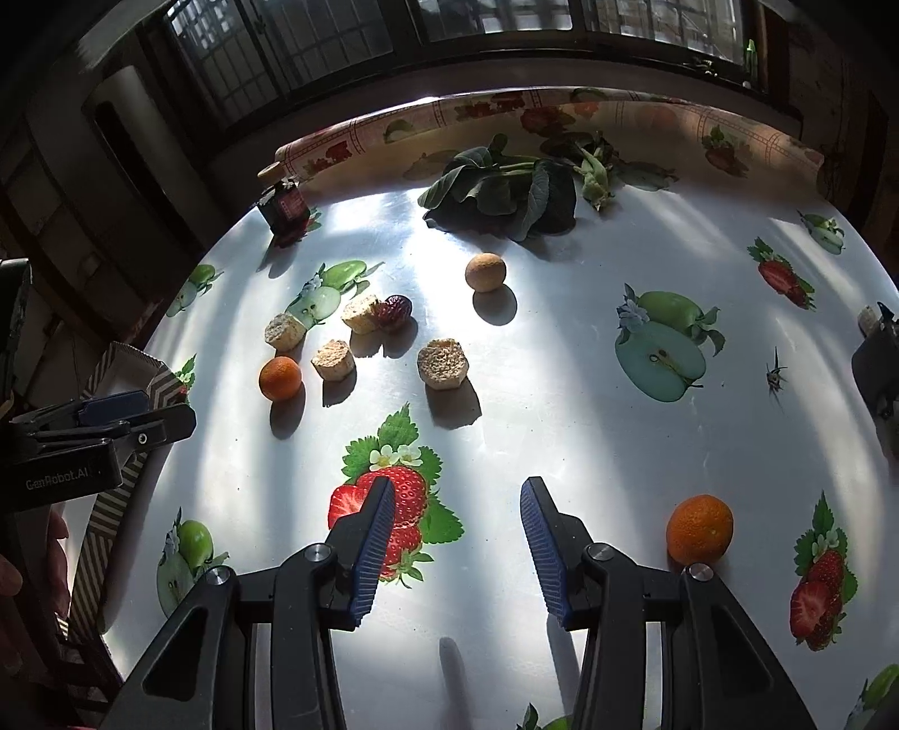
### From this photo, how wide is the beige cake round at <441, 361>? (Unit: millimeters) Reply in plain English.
Roughly 28 millimetres.

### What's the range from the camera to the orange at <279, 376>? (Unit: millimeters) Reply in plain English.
The depth is 210 millimetres.

